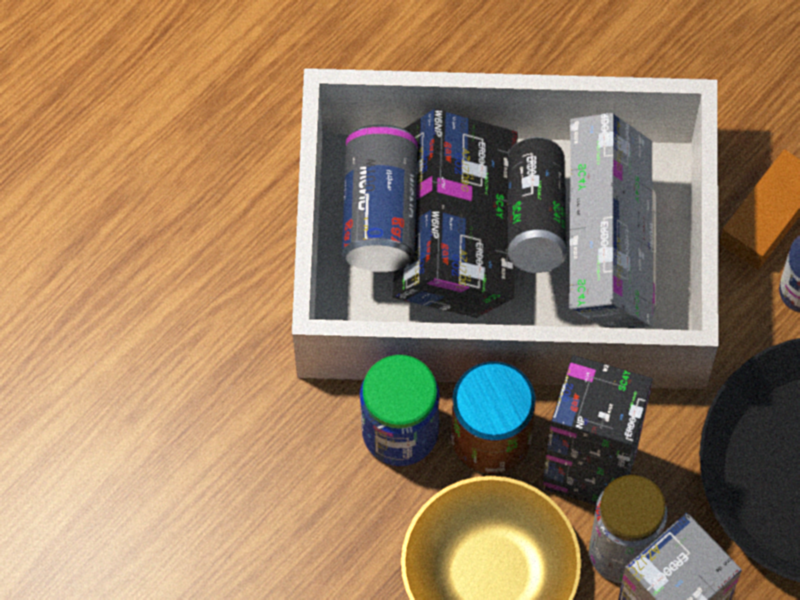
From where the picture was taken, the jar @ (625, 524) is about 2.72 metres away.
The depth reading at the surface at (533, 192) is 2.85 metres.
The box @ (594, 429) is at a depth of 2.70 metres.
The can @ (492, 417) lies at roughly 2.80 metres from the camera.
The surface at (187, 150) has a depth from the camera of 3.01 metres.
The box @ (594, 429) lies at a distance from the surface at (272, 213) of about 0.45 metres.
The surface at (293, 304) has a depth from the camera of 2.95 metres.
